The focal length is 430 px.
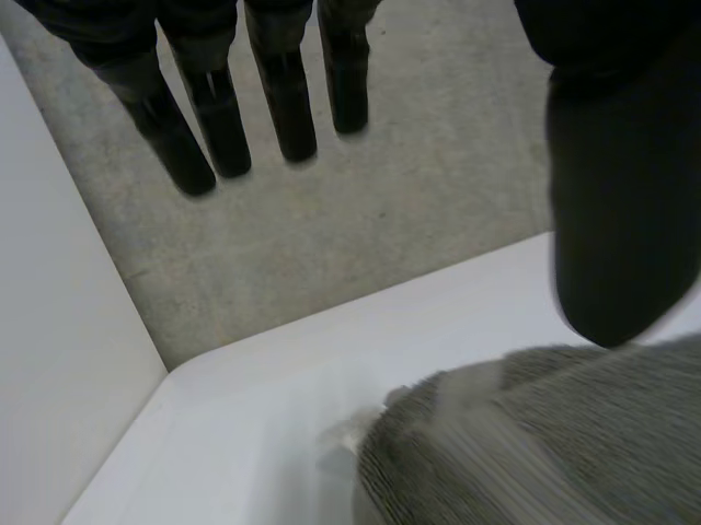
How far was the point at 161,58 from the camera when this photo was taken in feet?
1.715

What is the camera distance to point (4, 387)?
13.38 inches

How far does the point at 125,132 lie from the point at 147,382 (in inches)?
12.40

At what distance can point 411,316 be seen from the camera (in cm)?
48.5

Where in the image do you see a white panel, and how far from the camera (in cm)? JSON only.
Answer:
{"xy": [54, 328], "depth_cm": 41.4}

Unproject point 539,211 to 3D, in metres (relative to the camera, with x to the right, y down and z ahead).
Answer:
(0.264, -0.077, 0.602)

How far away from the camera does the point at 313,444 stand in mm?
317

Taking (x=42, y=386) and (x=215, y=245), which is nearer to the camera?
(x=42, y=386)

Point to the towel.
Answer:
[548,436]

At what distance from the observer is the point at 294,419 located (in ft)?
1.179

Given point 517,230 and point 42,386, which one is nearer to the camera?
point 42,386

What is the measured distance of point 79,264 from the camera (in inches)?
19.29

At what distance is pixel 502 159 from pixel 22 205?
565 millimetres

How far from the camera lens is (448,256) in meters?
0.606

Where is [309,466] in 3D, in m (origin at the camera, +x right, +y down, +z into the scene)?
(-0.029, 0.138, 0.295)

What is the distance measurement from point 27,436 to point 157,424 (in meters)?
0.119

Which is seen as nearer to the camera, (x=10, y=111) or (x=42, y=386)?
(x=42, y=386)

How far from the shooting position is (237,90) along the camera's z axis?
535mm

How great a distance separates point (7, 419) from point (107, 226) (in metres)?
0.293
